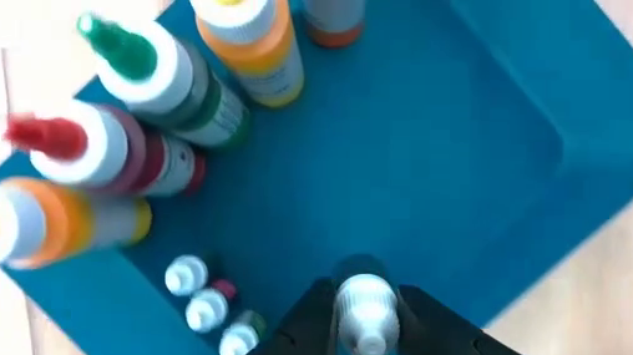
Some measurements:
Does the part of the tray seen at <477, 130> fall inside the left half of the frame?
no
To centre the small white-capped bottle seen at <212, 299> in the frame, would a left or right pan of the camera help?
left
